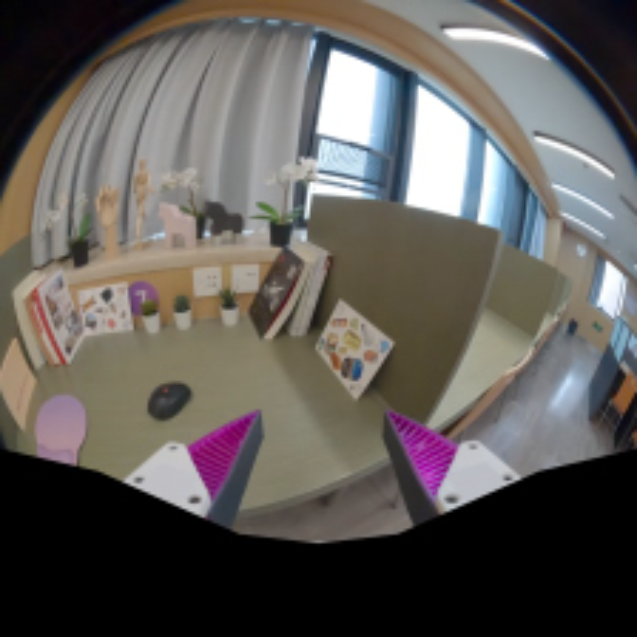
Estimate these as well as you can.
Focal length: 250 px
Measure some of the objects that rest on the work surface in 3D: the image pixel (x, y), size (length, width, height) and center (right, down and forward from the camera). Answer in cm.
black computer mouse: [166, 399], [9.5, 5.7, 3.9], [-29.7, 16.4, 41.0] cm

